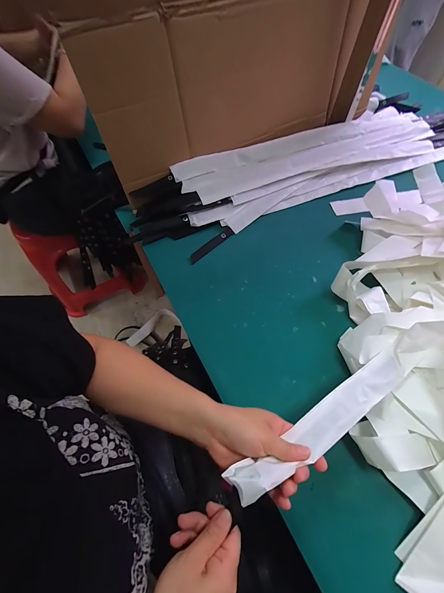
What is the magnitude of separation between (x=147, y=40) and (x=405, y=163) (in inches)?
27.31

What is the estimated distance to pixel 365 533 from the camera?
1.121ft

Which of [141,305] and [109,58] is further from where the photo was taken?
[141,305]

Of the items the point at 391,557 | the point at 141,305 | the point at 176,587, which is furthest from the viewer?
the point at 141,305

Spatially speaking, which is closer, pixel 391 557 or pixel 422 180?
pixel 391 557

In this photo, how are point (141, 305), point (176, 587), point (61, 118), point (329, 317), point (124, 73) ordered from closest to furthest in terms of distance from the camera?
point (176, 587) < point (329, 317) < point (124, 73) < point (61, 118) < point (141, 305)

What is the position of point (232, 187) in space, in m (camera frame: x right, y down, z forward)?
(0.024, -0.256, 0.613)

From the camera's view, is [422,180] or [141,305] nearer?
[422,180]

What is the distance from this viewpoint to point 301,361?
446mm

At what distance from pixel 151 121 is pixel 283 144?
0.326 metres

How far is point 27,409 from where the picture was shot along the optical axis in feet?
0.644

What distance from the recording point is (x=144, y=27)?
1.602ft

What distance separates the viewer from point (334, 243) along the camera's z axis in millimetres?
585

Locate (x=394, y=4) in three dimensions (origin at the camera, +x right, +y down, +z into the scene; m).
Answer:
(0.340, -0.577, 0.517)

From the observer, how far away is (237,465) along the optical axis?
10.65 inches

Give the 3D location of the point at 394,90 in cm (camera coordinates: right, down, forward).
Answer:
(57.1, -68.1, 86.3)

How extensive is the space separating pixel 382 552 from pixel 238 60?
93.9cm

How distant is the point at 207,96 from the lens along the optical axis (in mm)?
669

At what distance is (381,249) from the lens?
52.6cm

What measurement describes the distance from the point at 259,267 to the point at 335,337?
0.198 metres

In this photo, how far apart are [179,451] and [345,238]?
540 millimetres

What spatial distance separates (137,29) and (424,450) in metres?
0.839

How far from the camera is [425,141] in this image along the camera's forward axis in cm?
74.4
